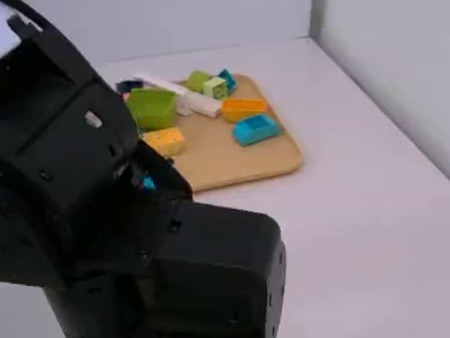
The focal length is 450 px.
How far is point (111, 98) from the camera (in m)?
0.20
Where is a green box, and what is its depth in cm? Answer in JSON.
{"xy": [152, 106], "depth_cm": 63.8}
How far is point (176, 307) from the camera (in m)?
0.21
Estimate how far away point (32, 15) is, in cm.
17.7
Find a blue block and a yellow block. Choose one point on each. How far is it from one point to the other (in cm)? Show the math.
Blue block: pixel (259, 127), depth ≈ 63.4 cm
Yellow block: pixel (167, 141), depth ≈ 59.6 cm
Offset across the image ≈ 12.2 cm
Depth offset = 63.4 − 59.6 = 3.8 cm
Total distance = √(offset across the image² + depth offset²) = √(12.2² + 3.8²) = 12.8 cm
